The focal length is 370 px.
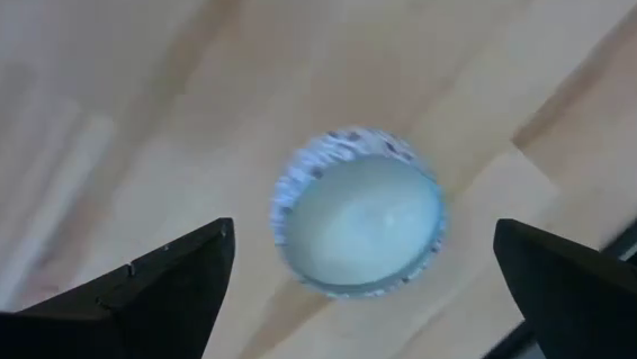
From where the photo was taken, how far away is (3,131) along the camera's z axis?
130 mm

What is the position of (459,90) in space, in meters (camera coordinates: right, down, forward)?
(0.057, -0.036, 0.143)

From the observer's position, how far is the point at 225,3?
12.1 cm

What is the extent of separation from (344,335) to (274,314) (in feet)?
0.13

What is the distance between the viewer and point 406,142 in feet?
0.49

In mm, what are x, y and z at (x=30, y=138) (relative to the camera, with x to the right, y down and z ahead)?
(-102, -14, 132)

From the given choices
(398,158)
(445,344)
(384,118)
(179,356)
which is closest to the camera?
(179,356)

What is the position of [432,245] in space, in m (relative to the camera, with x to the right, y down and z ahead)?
(0.042, 0.024, 0.133)

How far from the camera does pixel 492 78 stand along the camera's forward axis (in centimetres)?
14.3

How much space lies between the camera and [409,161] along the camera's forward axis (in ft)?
0.39

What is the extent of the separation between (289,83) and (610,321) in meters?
0.11

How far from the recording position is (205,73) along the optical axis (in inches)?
5.11

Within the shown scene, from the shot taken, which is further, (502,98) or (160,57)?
(502,98)

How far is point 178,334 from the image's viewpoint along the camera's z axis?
0.08m

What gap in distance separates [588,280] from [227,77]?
12.0cm

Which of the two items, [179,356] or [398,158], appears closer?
[179,356]

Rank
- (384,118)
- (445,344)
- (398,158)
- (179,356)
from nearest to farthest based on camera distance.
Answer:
(179,356)
(398,158)
(384,118)
(445,344)

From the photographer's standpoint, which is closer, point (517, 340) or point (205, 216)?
point (205, 216)

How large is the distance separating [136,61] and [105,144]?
0.111 ft

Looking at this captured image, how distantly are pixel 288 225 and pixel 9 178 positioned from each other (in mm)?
107

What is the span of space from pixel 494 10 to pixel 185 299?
0.14 metres

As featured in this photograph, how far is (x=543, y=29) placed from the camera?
13.7 cm

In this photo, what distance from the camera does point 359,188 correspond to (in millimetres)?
124
